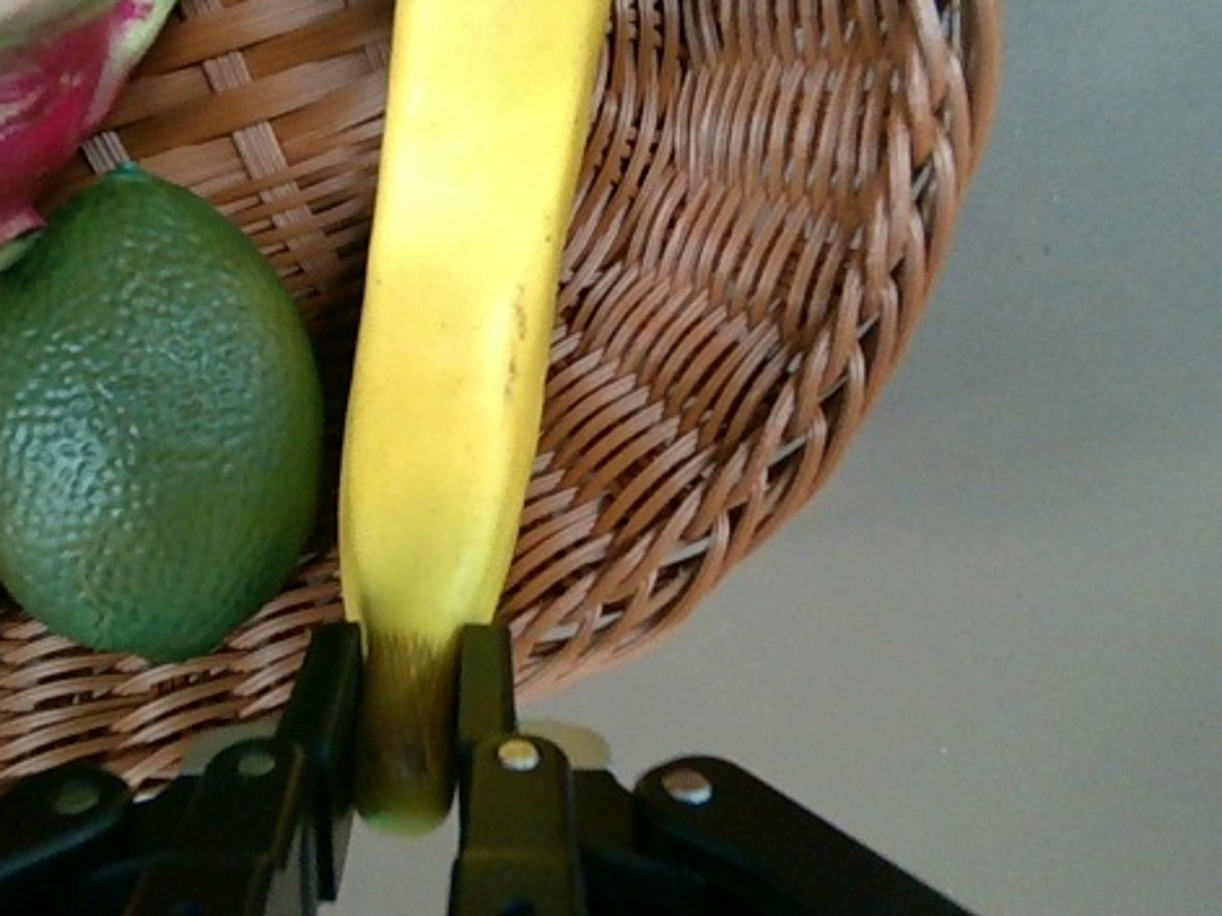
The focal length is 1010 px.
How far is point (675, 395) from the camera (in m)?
0.188
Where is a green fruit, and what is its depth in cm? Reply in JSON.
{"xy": [138, 419], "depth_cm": 15.6}
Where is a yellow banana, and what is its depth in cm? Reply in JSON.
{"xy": [486, 185], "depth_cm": 15.1}
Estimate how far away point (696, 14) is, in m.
0.191
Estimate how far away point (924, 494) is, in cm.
24.8
